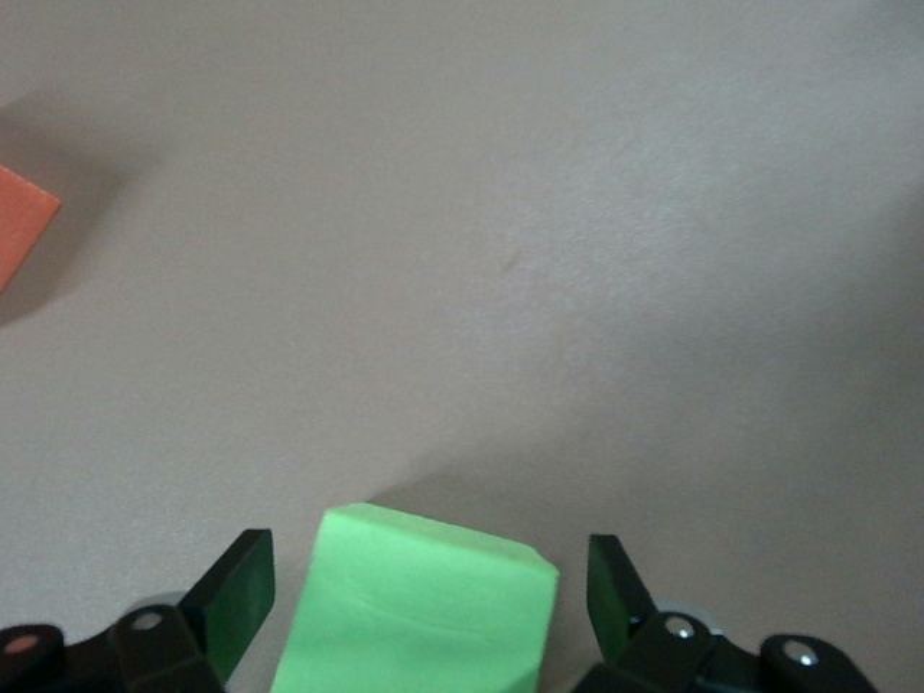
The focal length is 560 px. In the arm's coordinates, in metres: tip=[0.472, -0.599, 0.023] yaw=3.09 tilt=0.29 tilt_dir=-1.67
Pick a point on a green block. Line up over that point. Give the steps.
Green block: pixel (419, 605)
Going straight down, the gripper lands at: (431, 564)
Offset right in the image ~ -0.002 m
Offset up in the image ~ -0.005 m
Image right, in the arm's axes = (cos(yaw), sin(yaw)) = (cos(3.09), sin(3.09)) = (-0.999, 0.052)
Image up, in the arm's axes = (-sin(yaw), cos(yaw)) = (-0.052, -0.999)
Move = offset right * image right + offset up * image up = -0.002 * (-0.999, 0.052) + (-0.005) * (-0.052, -0.999) = (0.002, 0.005) m
Goal = tip + move = (0.472, -0.599) + (0.002, 0.005) = (0.474, -0.594) m
Length of the move = sqrt(0.002**2 + 0.005**2) = 0.005 m
Already lined up (within 0.02 m)? 0.005 < 0.02, so yes
